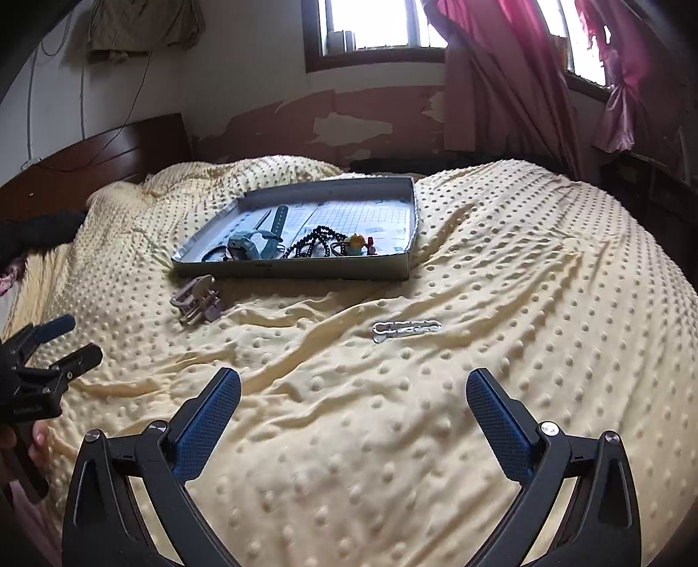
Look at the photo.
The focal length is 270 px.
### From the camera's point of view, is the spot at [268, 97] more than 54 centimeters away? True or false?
true

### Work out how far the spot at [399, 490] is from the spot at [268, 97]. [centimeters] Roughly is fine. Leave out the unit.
152

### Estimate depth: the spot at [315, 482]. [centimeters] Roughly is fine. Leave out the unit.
12

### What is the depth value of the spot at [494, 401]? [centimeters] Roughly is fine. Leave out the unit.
8

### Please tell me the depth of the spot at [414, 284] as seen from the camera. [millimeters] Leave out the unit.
269

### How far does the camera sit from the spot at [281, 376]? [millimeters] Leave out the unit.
192

